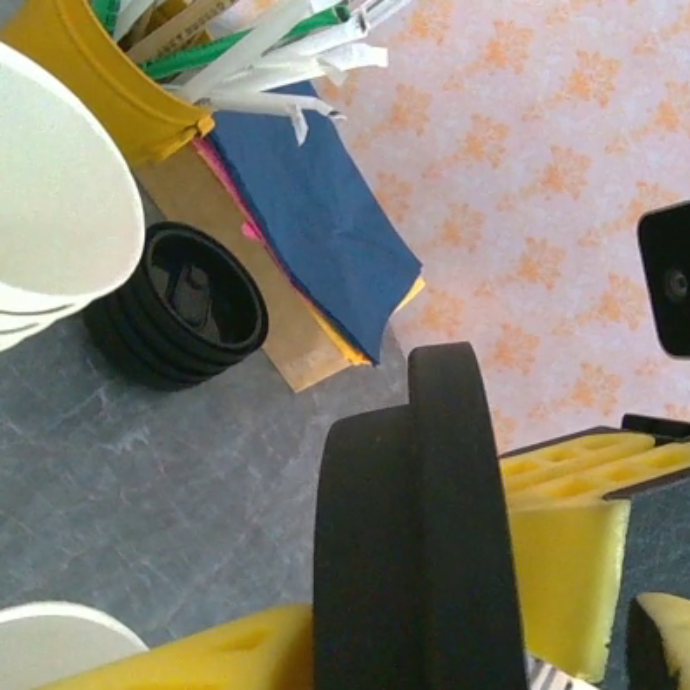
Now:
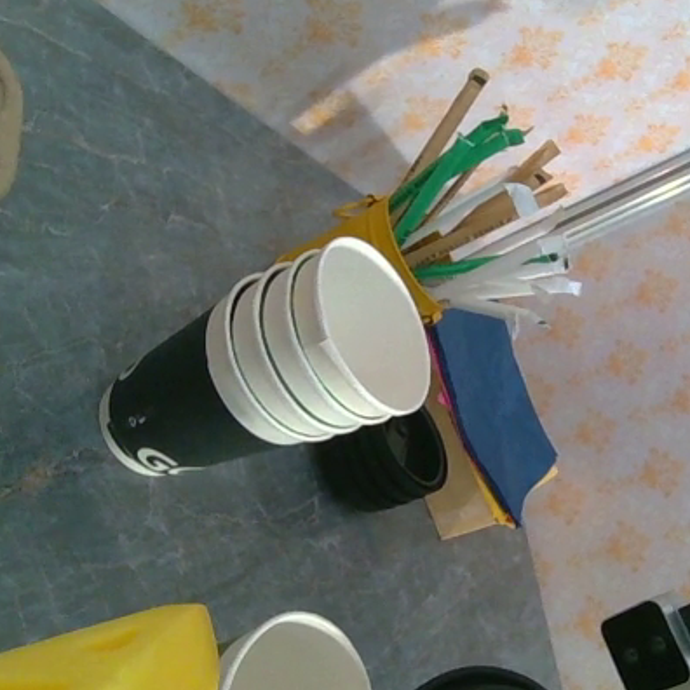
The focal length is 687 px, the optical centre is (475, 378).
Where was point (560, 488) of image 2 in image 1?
[434, 299]
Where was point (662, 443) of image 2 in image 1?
[538, 230]
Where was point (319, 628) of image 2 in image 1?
[47, 616]
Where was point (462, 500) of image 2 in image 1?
[306, 346]
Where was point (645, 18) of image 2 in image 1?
out of view
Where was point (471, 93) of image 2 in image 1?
out of view
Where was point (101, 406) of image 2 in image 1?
out of view
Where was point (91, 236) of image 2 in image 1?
out of view
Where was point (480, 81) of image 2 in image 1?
out of view
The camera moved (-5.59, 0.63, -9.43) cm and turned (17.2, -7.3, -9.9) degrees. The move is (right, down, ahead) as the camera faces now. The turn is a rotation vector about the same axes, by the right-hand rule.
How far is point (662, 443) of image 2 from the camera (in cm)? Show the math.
Match in image 1: (538, 230)
Lens distortion: small
Without the rotation = (538, 230) rotated by (-17.2, 7.3, 9.9) degrees = (633, 458)
Disparity in x = 633 - 662 = -29 px
Pixels from centre = 633 - 475 = 158 px
Depth = (focal length * move right - pixels from centre * move ahead) / disparity = (687 * (-5.59) - 158 * (-9.43)) / (-29) = (-3840.33 - (-1489.94)) / (-29) = -2350.39 / (-29) = 81.0 cm
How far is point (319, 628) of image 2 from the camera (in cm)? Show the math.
Match in image 1: (47, 616)
Lens distortion: small
Without the rotation = (47, 616) rotated by (-17.2, 7.3, 9.9) degrees = (56, 769)
Disparity in x = 56 - 319 = -263 px
Pixels from centre = 56 - 475 = -419 px
Depth = (focal length * move right - pixels from centre * move ahead) / disparity = (687 * (-5.59) - (-419) * (-9.43)) / (-263) = (-3840.33 - 3951.17) / (-263) = -7791.5 / (-263) = 29.6 cm
